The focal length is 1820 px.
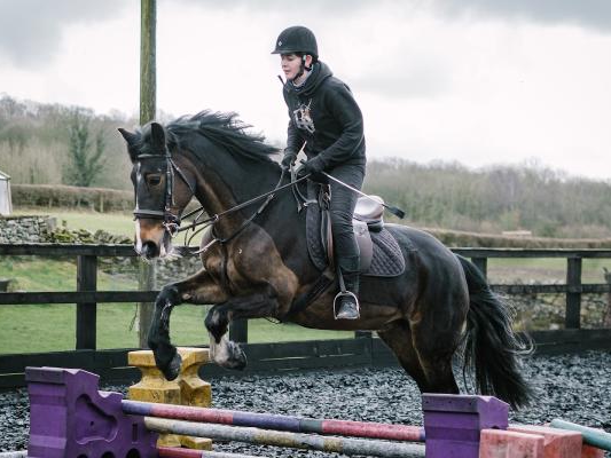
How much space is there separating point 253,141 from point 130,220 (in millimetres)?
16603

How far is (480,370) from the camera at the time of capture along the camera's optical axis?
11.9 m

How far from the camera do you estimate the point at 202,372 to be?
55.0 feet

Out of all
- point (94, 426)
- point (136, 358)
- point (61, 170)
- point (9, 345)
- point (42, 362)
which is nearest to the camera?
point (94, 426)

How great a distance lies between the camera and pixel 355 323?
10244mm

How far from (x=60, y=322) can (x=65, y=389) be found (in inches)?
521

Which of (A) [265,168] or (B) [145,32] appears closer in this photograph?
(A) [265,168]

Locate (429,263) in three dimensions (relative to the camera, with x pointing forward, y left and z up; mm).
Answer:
(11032, -750, -212)

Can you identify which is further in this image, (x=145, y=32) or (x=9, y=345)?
(x=9, y=345)

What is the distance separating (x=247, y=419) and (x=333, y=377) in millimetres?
9884

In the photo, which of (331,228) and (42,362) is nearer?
(331,228)

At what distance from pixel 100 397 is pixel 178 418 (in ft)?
1.77

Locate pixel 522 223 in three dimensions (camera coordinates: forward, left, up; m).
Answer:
(31.75, -3.78, 0.09)

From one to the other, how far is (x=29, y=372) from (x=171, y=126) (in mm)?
1873

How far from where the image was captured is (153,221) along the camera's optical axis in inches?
354

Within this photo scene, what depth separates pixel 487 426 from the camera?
242 inches

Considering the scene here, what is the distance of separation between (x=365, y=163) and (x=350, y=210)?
388 mm

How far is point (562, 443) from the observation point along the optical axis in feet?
19.4

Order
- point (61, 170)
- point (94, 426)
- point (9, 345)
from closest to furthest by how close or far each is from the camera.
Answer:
1. point (94, 426)
2. point (9, 345)
3. point (61, 170)

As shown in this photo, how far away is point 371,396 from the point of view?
603 inches

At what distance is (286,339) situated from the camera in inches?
926

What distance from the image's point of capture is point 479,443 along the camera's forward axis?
6.10 meters

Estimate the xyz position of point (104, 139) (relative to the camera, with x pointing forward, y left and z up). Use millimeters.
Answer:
(26789, 2953, 1325)
